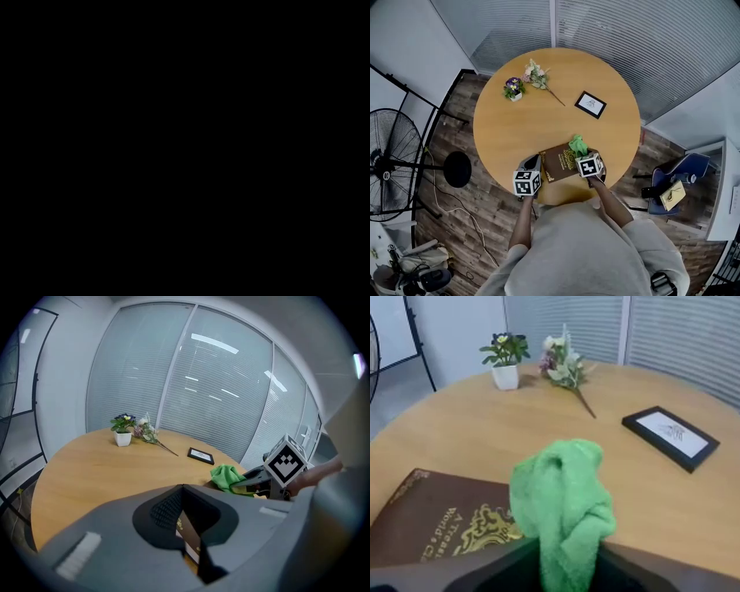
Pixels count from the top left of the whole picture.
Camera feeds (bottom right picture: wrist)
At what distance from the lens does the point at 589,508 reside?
0.313 ft

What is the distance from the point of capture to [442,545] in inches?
4.76

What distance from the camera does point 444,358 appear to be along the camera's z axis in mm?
1219

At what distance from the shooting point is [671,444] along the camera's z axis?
251 millimetres

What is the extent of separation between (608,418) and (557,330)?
0.820 meters

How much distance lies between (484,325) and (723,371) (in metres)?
1.544

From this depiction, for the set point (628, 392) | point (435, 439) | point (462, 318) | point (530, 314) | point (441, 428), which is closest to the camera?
point (435, 439)

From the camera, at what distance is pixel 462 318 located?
3.719 feet

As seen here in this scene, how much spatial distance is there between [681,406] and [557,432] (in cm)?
31.9

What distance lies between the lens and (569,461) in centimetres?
10.5

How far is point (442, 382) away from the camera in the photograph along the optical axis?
1.300 metres

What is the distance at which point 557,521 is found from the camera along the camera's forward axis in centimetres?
9.8

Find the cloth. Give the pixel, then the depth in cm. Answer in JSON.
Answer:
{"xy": [561, 527], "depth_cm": 9.6}

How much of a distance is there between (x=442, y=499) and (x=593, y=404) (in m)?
0.337

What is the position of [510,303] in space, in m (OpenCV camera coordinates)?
(-0.338, -1.032, 1.121)

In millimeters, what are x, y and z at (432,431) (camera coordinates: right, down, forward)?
(-260, -30, 344)

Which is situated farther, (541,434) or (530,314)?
(530,314)

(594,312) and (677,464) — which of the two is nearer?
(677,464)
